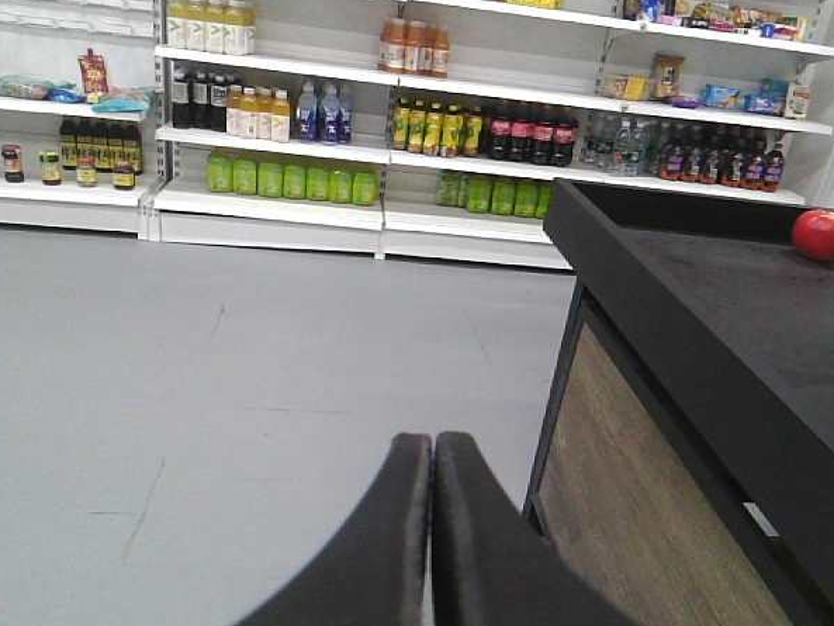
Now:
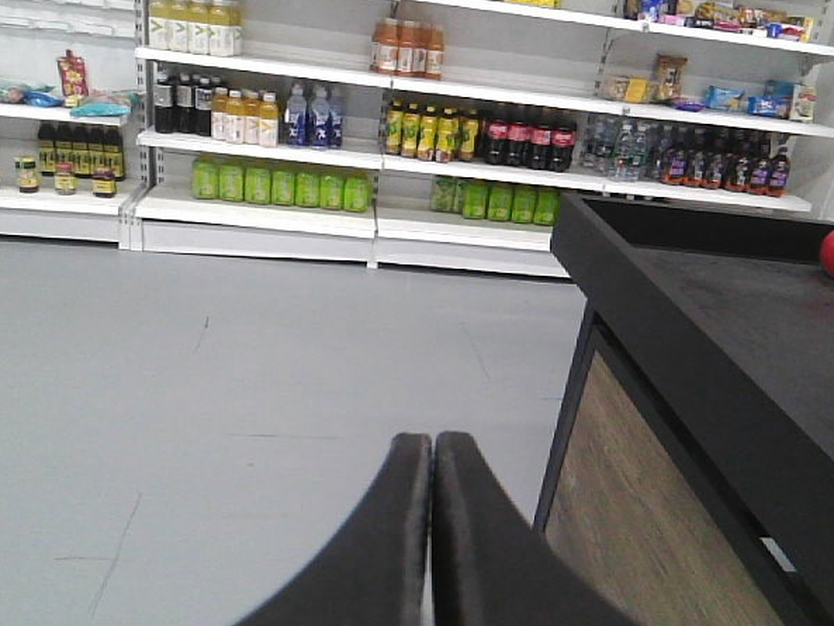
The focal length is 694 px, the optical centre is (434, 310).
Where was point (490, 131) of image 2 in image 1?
[493, 127]
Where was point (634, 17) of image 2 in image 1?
[633, 17]
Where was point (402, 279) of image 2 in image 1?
[409, 269]
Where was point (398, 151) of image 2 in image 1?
[405, 146]
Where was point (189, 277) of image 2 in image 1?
[204, 266]
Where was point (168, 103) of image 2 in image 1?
[184, 100]
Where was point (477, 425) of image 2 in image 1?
[478, 403]
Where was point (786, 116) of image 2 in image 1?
[781, 113]
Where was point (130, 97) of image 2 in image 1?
[148, 94]
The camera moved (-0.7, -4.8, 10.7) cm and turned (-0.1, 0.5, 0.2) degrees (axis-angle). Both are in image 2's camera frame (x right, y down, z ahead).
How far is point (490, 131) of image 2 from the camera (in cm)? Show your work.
Same point in image 1: (493, 127)
Lens distortion: small
Corrected for the turn = (493, 127) rotated by (0.1, -0.5, -0.2) degrees = (486, 126)
Parallax in y = 126 - 131 = -5 px, too small to triangulate
Depth by eye: about 285.2 cm
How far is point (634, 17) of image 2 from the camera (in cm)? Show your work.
Same point in image 1: (633, 17)
Lens distortion: small
Corrected for the turn = (633, 17) rotated by (0.1, -0.5, -0.2) degrees = (626, 16)
Parallax in x = 626 - 634 = -8 px, too small to triangulate
Depth by eye: about 276.1 cm
